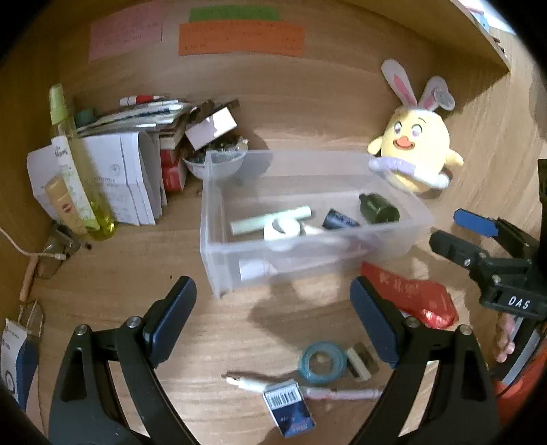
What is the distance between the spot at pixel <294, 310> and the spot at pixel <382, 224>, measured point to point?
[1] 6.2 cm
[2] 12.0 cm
[2] 12.0 cm
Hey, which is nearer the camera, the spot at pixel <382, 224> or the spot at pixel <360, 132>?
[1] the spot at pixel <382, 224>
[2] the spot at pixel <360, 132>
[1] the spot at pixel <382, 224>
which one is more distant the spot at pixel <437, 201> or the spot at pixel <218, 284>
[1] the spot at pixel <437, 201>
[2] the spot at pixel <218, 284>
[1] the spot at pixel <437, 201>
